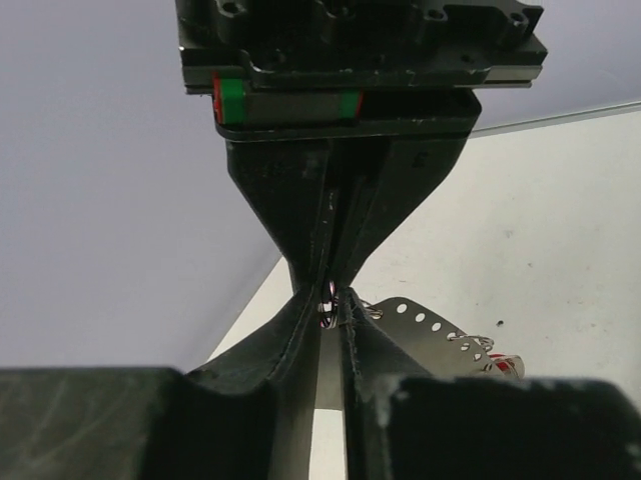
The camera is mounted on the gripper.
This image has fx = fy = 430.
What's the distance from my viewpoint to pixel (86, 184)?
58.5 cm

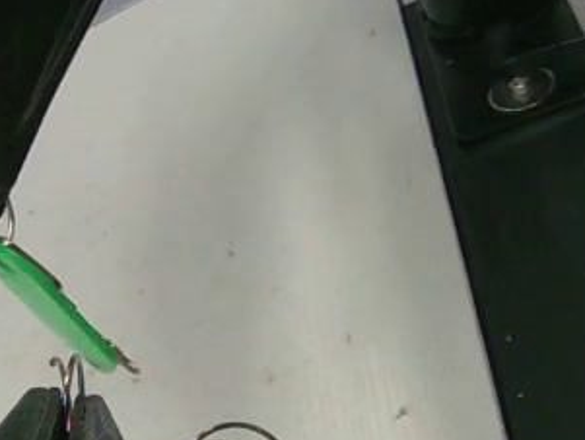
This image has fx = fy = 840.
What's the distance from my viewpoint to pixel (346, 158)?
49.9 cm

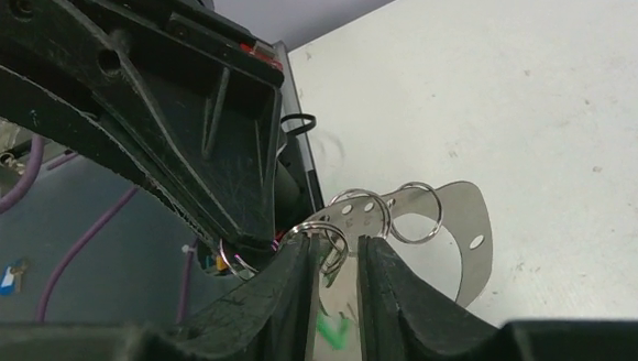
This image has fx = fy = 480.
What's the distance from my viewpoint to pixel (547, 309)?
34.3 cm

